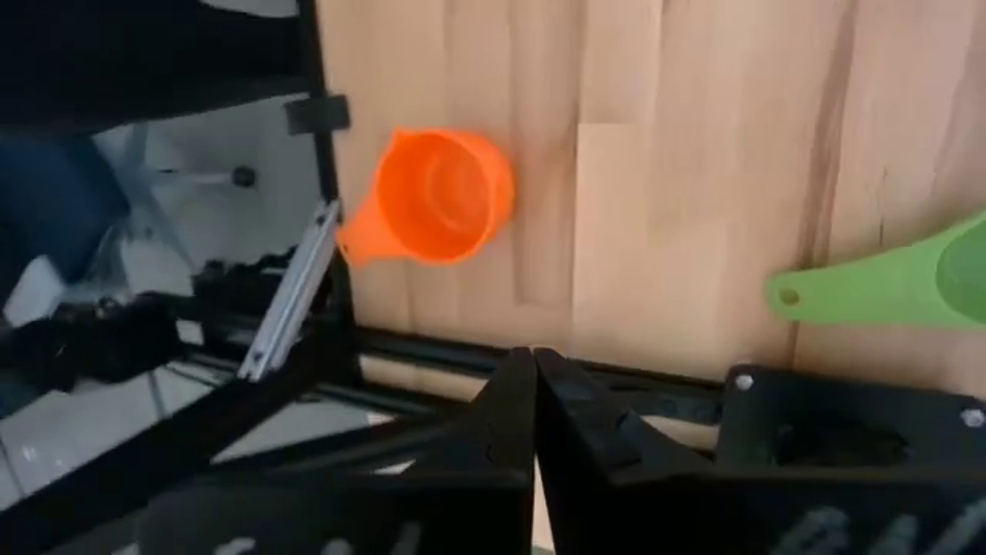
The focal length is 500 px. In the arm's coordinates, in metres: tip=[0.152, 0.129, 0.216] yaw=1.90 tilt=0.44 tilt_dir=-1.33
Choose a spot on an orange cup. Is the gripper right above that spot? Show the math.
Orange cup: at (436, 207)
Spot straight below the gripper: (663, 204)
Error right in the image: about -0.151 m
Error up in the image: about -0.012 m
Image right, in the arm's axes = (cos(yaw), sin(yaw)) = (cos(1.90), sin(1.90)) = (-0.323, 0.946)
Image up, in the arm's axes = (-sin(yaw), cos(yaw)) = (-0.946, -0.323)
Move = error right * image right + error up * image up = -0.151 * (-0.323, 0.946) + (-0.012) * (-0.946, -0.323) = (0.060, -0.139) m
Target = tip + move = (0.152, 0.129) + (0.060, -0.139) = (0.212, -0.010) m
Distance to move = sqrt(0.060^2 + (-0.139)^2) = 0.151 m
Lined up (within 0.02 m)? 0.151 >= 0.02, so no
